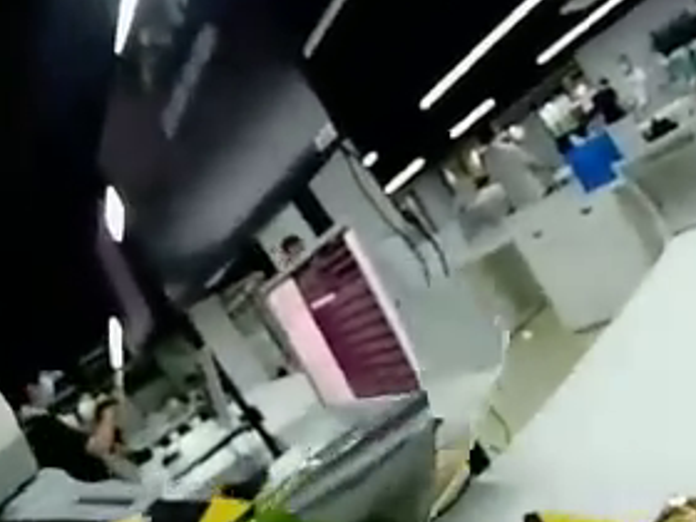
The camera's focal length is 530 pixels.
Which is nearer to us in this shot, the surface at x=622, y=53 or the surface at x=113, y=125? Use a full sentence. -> Between the surface at x=113, y=125 and the surface at x=622, y=53, the nearer to the camera turns out to be the surface at x=113, y=125.
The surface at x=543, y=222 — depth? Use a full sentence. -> The distance between the lens and the surface at x=543, y=222 is 288cm.
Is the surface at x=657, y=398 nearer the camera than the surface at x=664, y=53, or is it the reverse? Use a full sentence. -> Checking the surface at x=657, y=398 against the surface at x=664, y=53, the one with less depth is the surface at x=657, y=398.
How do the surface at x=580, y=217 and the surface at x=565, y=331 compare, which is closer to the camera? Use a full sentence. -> Out of the surface at x=580, y=217 and the surface at x=565, y=331, closest to the camera is the surface at x=580, y=217.
